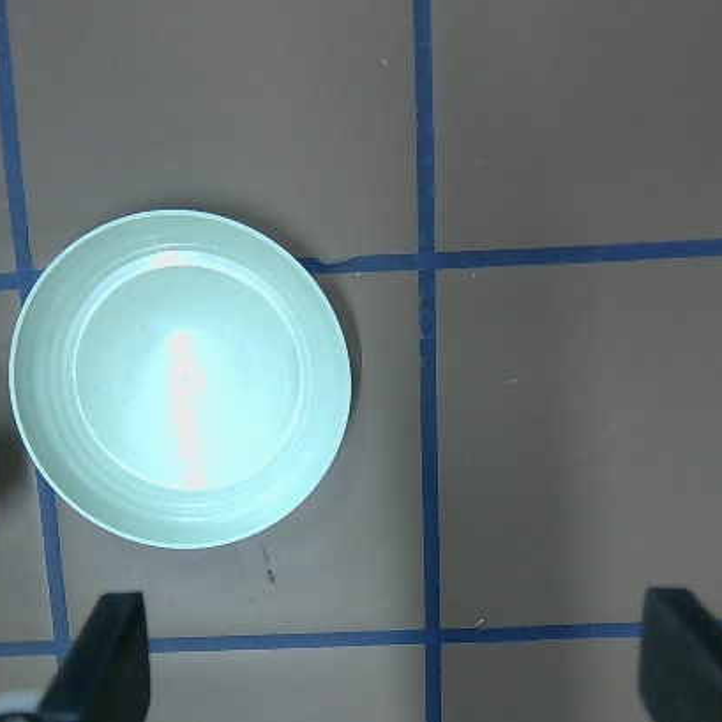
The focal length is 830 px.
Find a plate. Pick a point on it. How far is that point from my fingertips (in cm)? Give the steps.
Where the fingertips would meet: at (393, 606), depth: about 15.9 cm
Plate: at (180, 369), depth: about 49.3 cm
Forward = object depth - fingertip depth = 49.3 - 15.9 = 33.4 cm
Right of the fingertips: about -10.3 cm
Down from the fingertips: about -6.0 cm
Straight-line distance = sqrt(forward^2 + right^2 + down^2) = sqrt(33.4^2 + (-10.3)^2 + (-6.0)^2) = 35.5 cm
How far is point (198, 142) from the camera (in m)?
0.476
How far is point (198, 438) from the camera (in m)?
0.500
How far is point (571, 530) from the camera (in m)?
0.515
